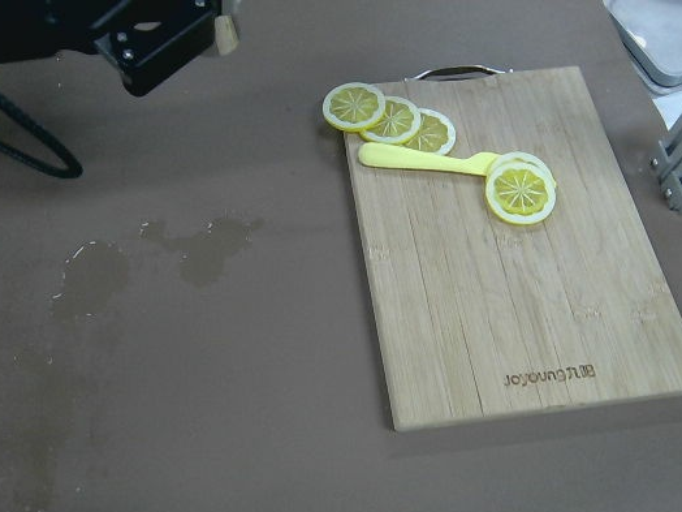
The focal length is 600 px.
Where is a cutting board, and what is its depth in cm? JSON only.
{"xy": [505, 319], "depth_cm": 47.0}
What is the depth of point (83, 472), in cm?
43.0
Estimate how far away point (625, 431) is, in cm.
45.1
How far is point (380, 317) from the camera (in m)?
0.471
